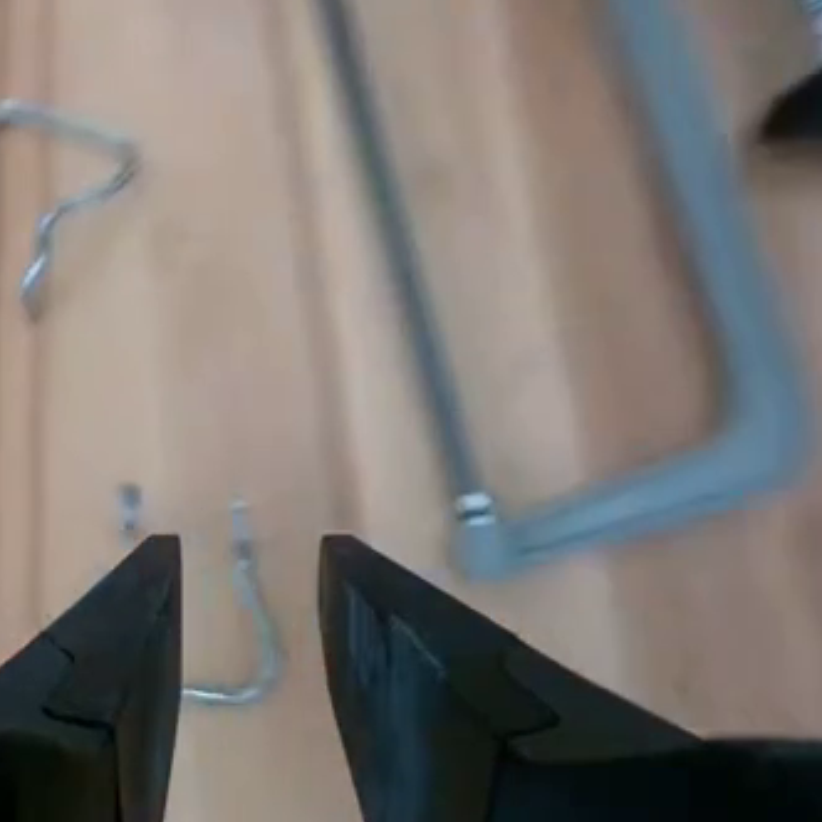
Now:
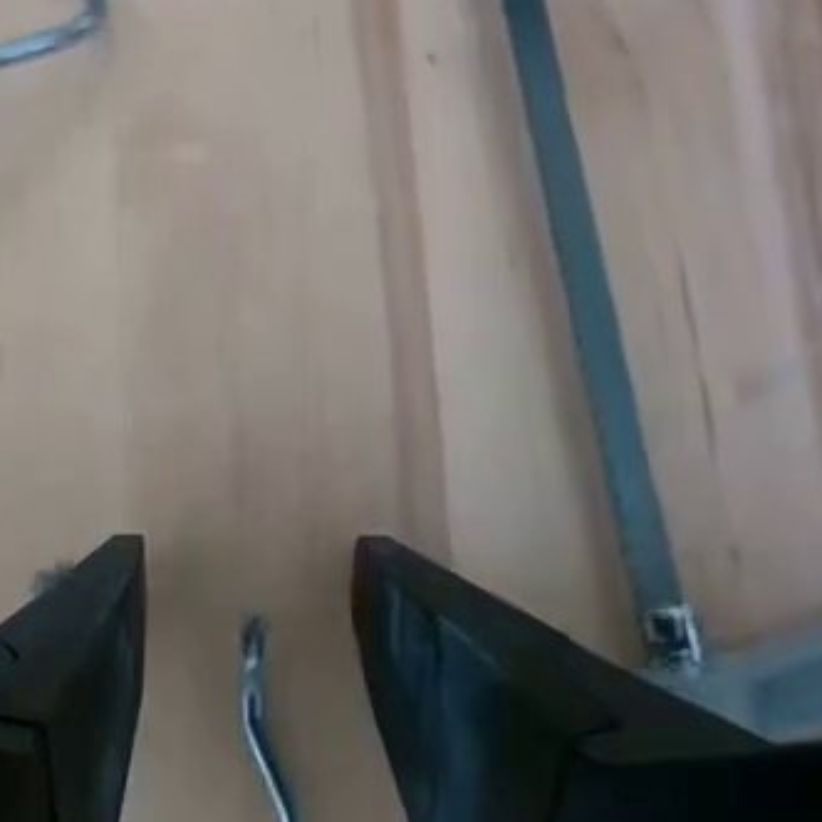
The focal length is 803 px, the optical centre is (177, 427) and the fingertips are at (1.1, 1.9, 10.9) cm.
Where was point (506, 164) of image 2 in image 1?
[375, 245]
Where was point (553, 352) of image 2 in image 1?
[408, 357]
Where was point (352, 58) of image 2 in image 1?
[283, 189]
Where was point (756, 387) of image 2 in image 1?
[523, 367]
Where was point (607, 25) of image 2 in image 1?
[425, 153]
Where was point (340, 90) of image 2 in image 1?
[277, 208]
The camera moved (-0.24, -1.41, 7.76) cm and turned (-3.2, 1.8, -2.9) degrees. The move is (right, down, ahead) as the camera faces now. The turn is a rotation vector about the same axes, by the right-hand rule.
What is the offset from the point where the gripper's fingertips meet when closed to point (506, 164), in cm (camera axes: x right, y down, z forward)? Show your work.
Same point in image 1: (375, 245)
Lens distortion: small
With the camera's turn undone = (375, 245) rotated by (3.2, -1.8, 2.9) degrees = (361, 209)
Shift in x = 361 − 506 = -145 px
Pixels from centre = 361 − 177 = 184 px
Depth = (focal length × move right − pixels from centre × move ahead) ÷ shift = (803 × (-0.24) − 184 × 7.76) ÷ (-145) = (-192.72 − 1427.84) ÷ (-145) = -1620.56 ÷ (-145) = 11.2 cm
Right of the camera = (x − centre x) × depth ÷ focal length = (506 − 177) × 11.2 ÷ 803 = 4.6 cm
Down from the camera = (y − centre y) × depth ÷ focal length = (164 − 427) × 11.2 ÷ 803 = -3.7 cm
Offset = (right, down, depth) − fingertips = (4.6, -3.7, 11.2) − (1.1, 1.9, 10.9) = (3.5, -5.6, 0.3) cm
Between the fingers? no
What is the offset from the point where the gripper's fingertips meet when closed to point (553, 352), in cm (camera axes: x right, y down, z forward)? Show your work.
Same point in image 1: (408, 357)
Lens distortion: small
With the camera's turn undone = (408, 357) rotated by (3.2, -1.8, 2.9) degrees = (387, 324)
Shift in x = 387 − 553 = -166 px
Pixels from centre = 387 − 177 = 210 px
Depth = (focal length × move right − pixels from centre × move ahead) ÷ shift = (803 × (-0.24) − 210 × 7.76) ÷ (-166) = (-192.72 − 1629.6) ÷ (-166) = -1822.32 ÷ (-166) = 11.0 cm
Right of the camera = (x − centre x) × depth ÷ focal length = (553 − 177) × 11.0 ÷ 803 = 5.2 cm
Down from the camera = (y − centre y) × depth ÷ focal length = (352 − 427) × 11.0 ÷ 803 = -1.0 cm
Offset = (right, down, depth) − fingertips = (5.2, -1.0, 11.0) − (1.1, 1.9, 10.9) = (4.1, -2.9, 0.1) cm
Between the fingers? no
